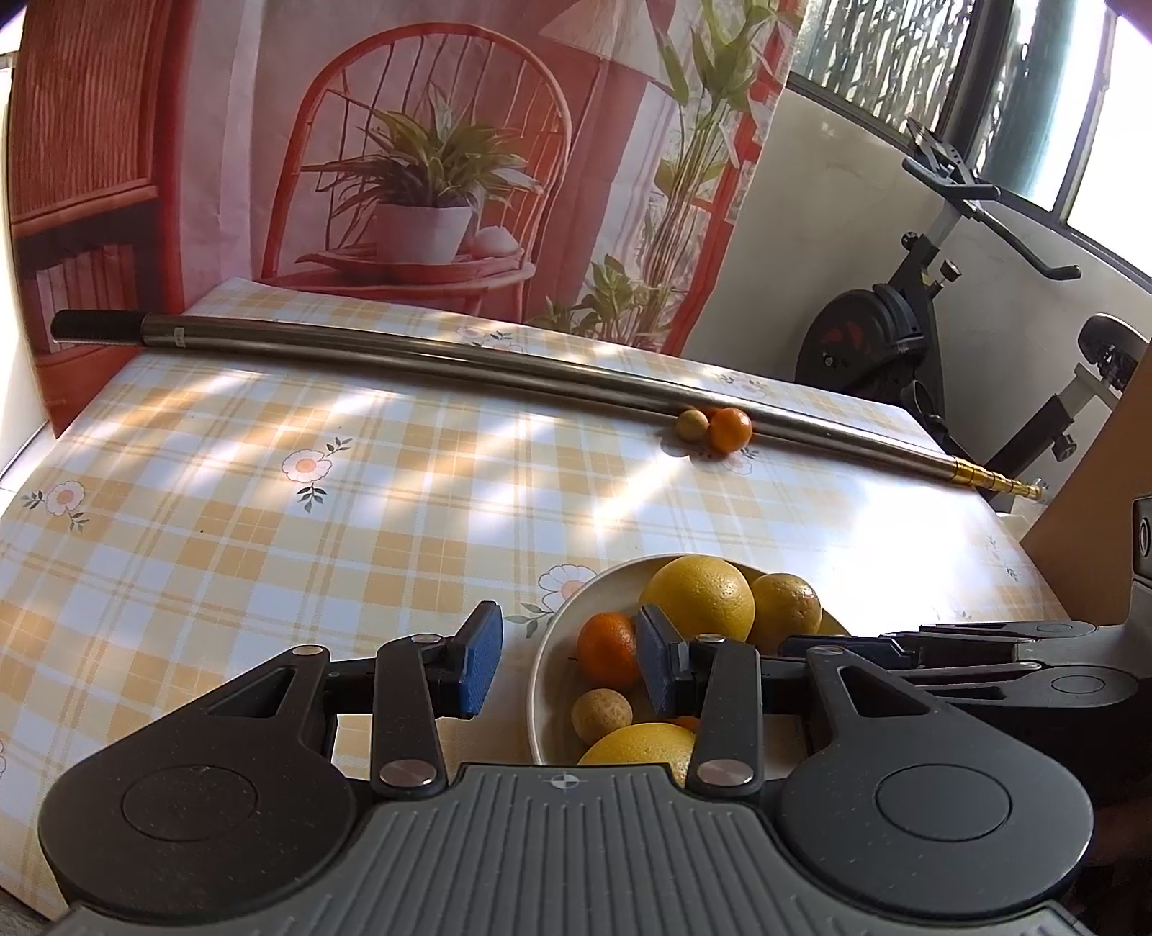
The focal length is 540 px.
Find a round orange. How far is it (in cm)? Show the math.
Pixel: (729, 427)
Endpoints: (722, 409), (736, 450)
Size in pixels = √((736 − 722)² + (450 − 409)²) = 43 px
Physical size ≈ 3.4 cm
Depth = focal length × physical size ÷ size in pixels = 540 × 3.4 ÷ 43 = 42.7 cm
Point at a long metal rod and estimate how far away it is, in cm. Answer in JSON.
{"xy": [186, 333], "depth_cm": 34.0}
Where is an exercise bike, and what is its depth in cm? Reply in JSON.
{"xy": [873, 343], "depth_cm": 114.7}
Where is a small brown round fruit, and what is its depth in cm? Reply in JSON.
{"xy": [602, 710], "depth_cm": 19.6}
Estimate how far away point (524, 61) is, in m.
0.520
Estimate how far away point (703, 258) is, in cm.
99.4
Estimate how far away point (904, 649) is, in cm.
18.7
